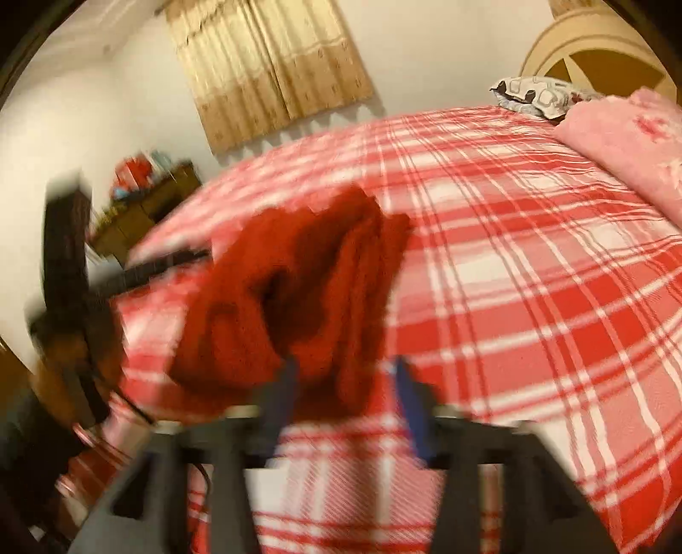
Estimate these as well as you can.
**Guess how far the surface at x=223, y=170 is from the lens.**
approx. 204.0 centimeters

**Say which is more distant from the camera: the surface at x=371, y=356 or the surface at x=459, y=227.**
the surface at x=459, y=227

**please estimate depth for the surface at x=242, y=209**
approx. 52.5 centimeters

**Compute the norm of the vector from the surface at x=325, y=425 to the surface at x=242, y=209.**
approx. 51.1 centimeters

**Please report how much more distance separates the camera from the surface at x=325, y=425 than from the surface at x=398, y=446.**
approx. 2.2 centimeters

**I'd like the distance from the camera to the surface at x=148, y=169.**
approx. 169.6 centimeters

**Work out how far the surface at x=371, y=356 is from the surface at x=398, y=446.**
approx. 6.6 centimeters

